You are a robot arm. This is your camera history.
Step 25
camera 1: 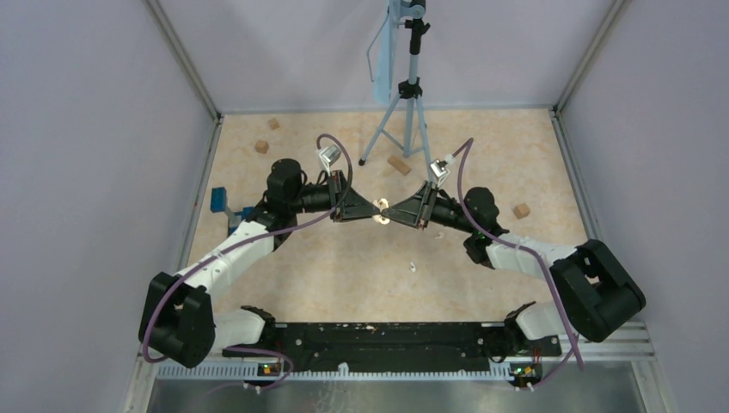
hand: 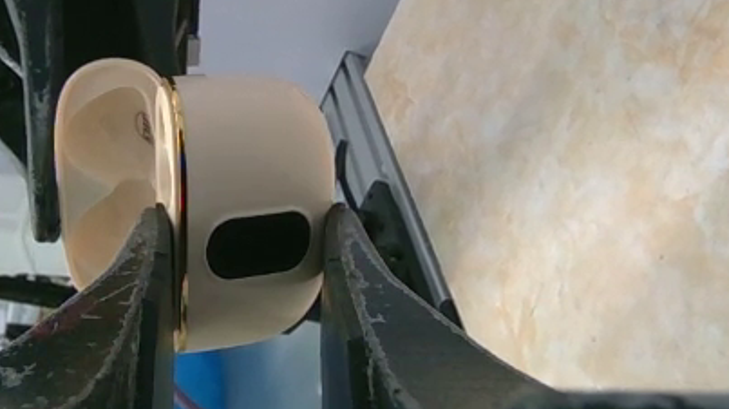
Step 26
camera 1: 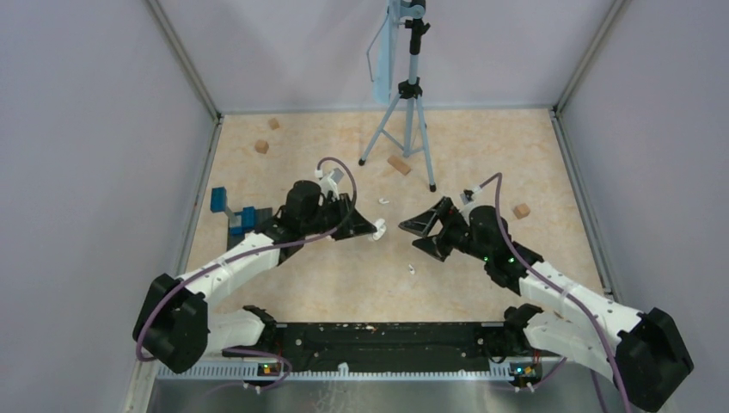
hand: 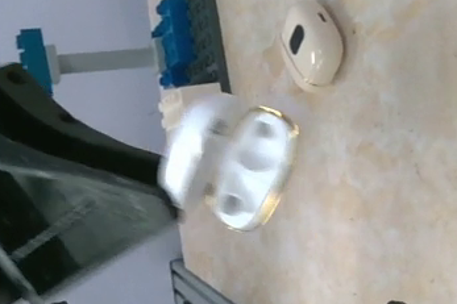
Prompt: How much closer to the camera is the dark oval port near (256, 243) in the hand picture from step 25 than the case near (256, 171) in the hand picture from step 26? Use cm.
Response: 7.9

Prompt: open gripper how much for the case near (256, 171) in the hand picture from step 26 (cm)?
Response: 4.5

